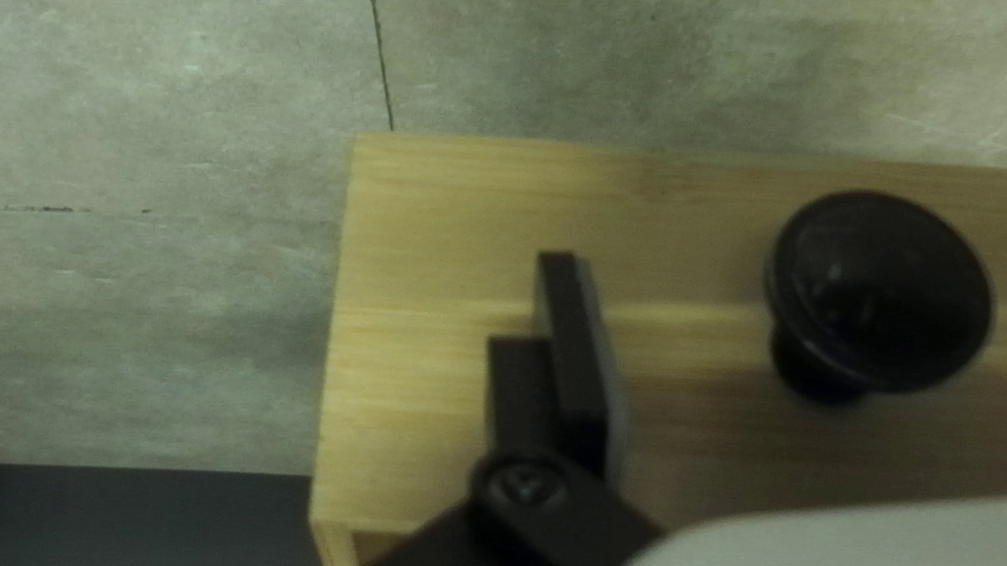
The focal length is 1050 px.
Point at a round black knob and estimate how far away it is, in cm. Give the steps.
Location: (878, 290)
Edges: (867, 191), (889, 393)
Size in the image = sqrt((889 - 867)**2 + (393 - 191)**2) = 203 px
Physical size ~ 3.2 cm
Distance from the camera = focal length * physical size / size in the image = 1050 * 3.2 / 203 = 16.6 cm
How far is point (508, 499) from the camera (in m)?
0.104
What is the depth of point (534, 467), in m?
0.108
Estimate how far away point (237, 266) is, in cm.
41.6
